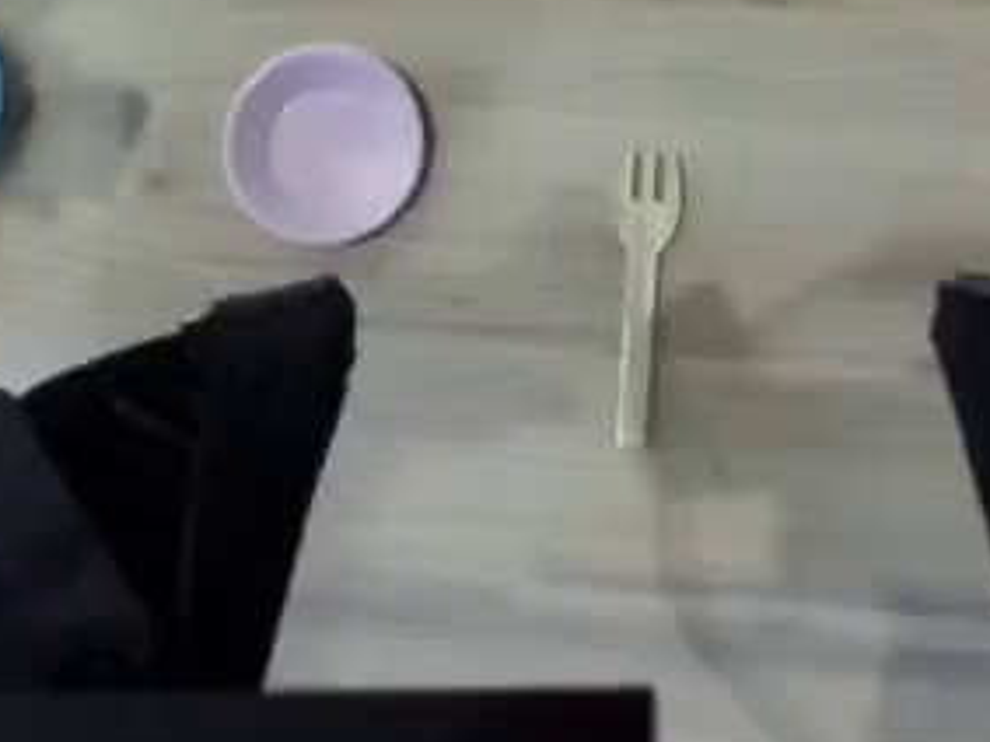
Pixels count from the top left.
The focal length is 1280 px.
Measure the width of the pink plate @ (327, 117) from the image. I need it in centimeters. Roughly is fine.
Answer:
8 centimeters
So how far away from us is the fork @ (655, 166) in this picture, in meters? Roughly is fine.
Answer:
0.49 meters
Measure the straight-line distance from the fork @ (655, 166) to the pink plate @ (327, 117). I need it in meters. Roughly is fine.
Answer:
0.13 meters
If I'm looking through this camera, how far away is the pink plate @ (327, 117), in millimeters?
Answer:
500 millimeters
